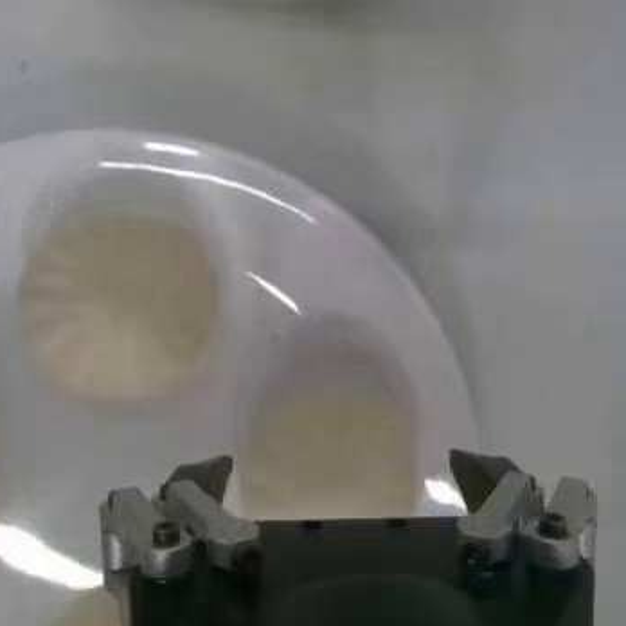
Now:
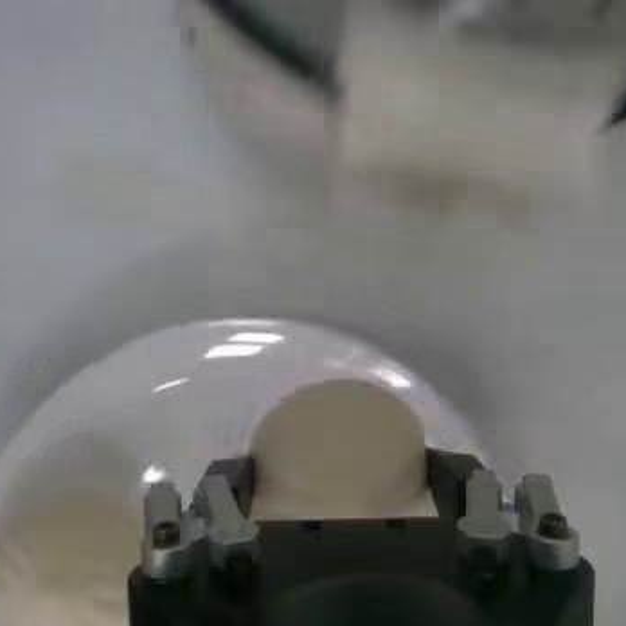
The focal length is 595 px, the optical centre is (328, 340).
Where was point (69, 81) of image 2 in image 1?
out of view
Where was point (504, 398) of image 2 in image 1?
[420, 216]
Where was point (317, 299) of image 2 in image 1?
[173, 117]
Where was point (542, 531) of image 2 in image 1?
on the gripper
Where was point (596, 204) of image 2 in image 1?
out of view
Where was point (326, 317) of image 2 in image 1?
[187, 138]
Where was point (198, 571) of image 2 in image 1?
on the gripper
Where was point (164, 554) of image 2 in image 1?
on the gripper
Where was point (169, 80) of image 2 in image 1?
out of view
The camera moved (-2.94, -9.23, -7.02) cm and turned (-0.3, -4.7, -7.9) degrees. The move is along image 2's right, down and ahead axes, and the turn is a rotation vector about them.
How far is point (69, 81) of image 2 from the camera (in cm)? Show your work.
Same point in image 1: out of view, so can't triangulate
Depth ≈ 35.4 cm
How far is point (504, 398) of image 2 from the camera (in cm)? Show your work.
Same point in image 1: (420, 216)
Lens distortion: small
Without the rotation = (420, 216) rotated by (0.3, 4.7, 7.9) degrees = (488, 228)
Shift in y = 228 - 398 = -170 px
Pixels from centre = 228 - 340 = -112 px
Depth = (focal length × move down - pixels from centre × move ahead) / shift = (595 × (-9.23) - (-112) × (-7.02)) / (-170) = (-5491.85 - 786.24) / (-170) = -6278.09 / (-170) = 36.9 cm
